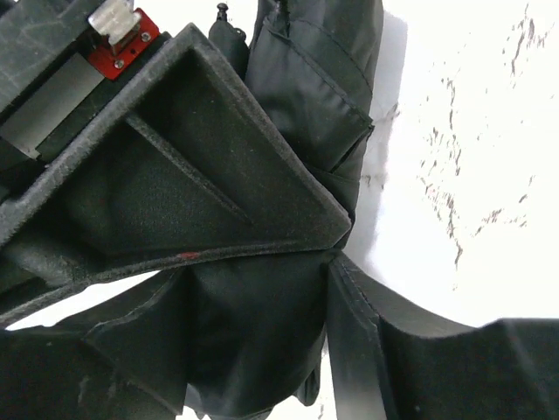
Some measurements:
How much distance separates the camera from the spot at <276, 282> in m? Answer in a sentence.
By my estimate, the spot at <276, 282> is 0.117 metres from the camera.

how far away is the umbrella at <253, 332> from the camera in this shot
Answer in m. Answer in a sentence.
The estimated depth of the umbrella at <253, 332> from the camera is 0.117 metres.

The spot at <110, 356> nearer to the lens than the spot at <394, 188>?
Yes

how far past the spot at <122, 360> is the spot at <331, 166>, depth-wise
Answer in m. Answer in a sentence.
The depth of the spot at <331, 166> minus the depth of the spot at <122, 360> comes out to 0.055 metres.

